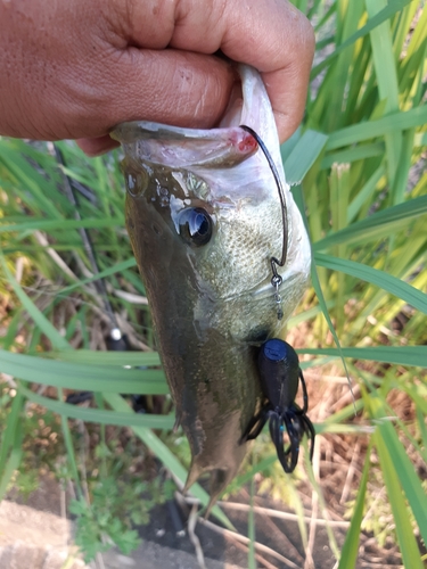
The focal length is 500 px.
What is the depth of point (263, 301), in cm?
19.7
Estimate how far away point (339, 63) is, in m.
0.236
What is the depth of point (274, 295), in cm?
19.8
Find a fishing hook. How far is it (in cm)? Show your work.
Position in the image: (284, 215)
Edge pixels: (249, 126), (281, 318)
Size in the image = sqrt((281 - 249)**2 + (318 - 126)**2) = 195 px
True size ~ 7.5 cm
Distance = focal length * true size / size in the image = 500 * 7.5 / 195 = 19.2 cm
